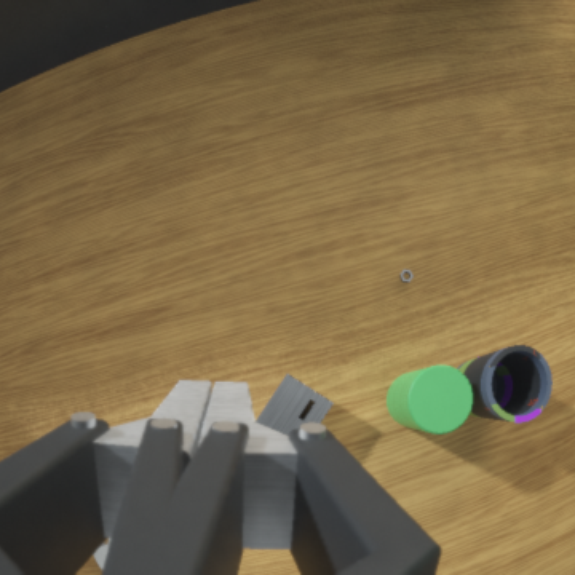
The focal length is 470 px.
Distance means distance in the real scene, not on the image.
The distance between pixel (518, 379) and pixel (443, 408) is 8.3 cm.
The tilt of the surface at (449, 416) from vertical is 90 degrees.
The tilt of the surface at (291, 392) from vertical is 90 degrees.
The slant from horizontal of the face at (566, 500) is 0 degrees.
